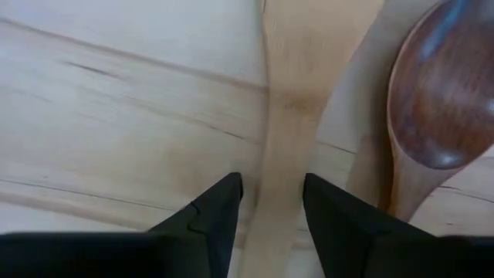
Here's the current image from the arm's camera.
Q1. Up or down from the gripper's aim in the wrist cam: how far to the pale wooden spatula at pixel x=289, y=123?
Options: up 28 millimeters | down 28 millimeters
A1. up 28 millimeters

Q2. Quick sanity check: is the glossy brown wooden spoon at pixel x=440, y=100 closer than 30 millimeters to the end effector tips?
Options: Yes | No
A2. No

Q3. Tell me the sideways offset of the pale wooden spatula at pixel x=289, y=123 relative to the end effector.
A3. Right 6 millimeters.

